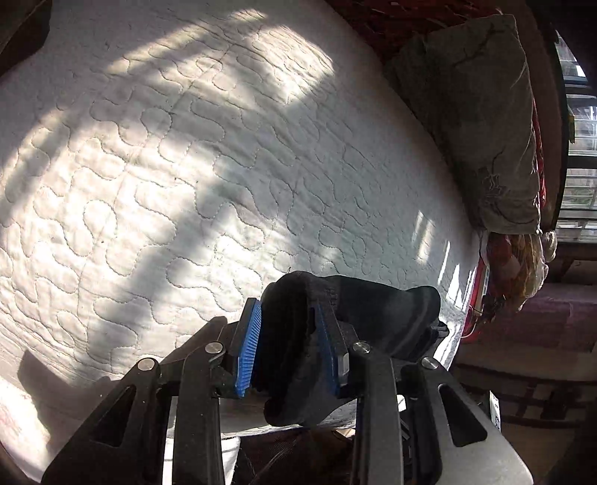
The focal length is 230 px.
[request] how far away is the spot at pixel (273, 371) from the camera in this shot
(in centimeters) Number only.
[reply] 13.4
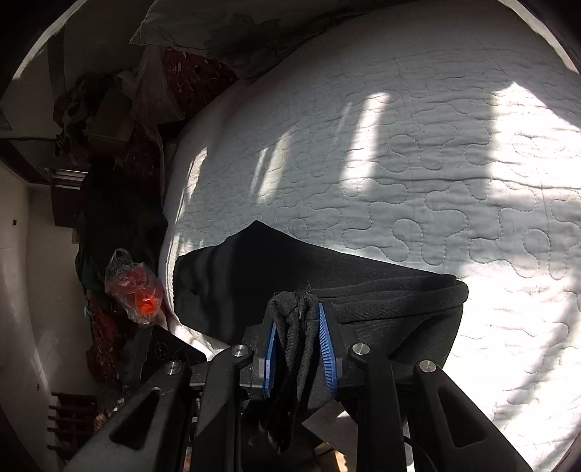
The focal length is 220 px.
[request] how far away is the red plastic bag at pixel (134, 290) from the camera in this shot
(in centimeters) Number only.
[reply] 50.8
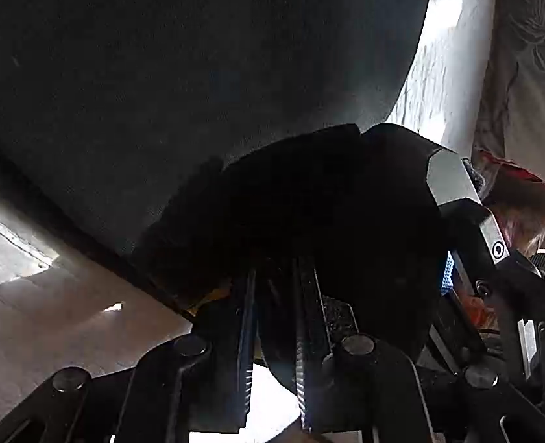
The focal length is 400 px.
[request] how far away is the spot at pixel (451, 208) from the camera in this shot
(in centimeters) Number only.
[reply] 12.9
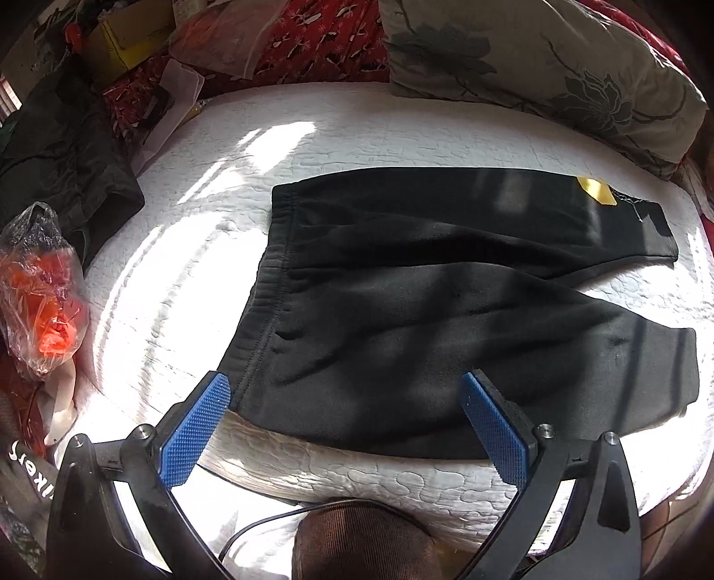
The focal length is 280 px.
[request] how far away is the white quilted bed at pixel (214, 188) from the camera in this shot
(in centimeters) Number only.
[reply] 30.0
